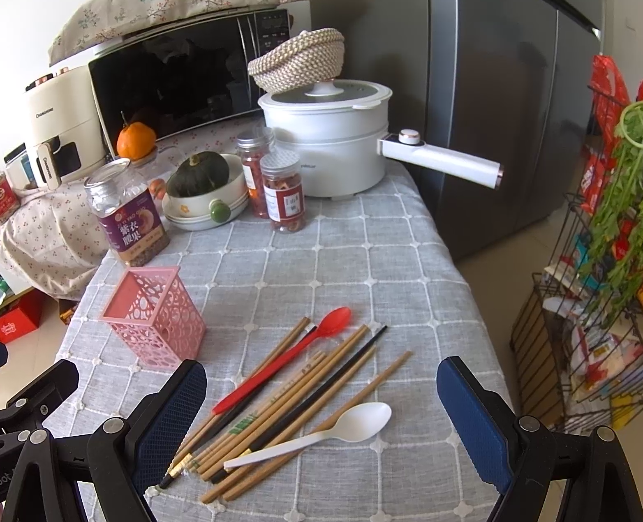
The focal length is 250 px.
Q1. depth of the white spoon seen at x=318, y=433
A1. approximately 9.6 inches

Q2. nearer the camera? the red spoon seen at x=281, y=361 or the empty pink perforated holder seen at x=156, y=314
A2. the empty pink perforated holder

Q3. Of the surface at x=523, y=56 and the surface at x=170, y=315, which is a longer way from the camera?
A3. the surface at x=523, y=56

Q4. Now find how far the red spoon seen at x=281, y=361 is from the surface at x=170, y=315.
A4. approximately 5.0 inches

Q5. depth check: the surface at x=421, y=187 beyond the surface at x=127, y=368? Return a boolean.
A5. true

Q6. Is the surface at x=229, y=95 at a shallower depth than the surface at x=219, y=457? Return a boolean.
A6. false

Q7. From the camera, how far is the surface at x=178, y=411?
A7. approximately 3.2 inches

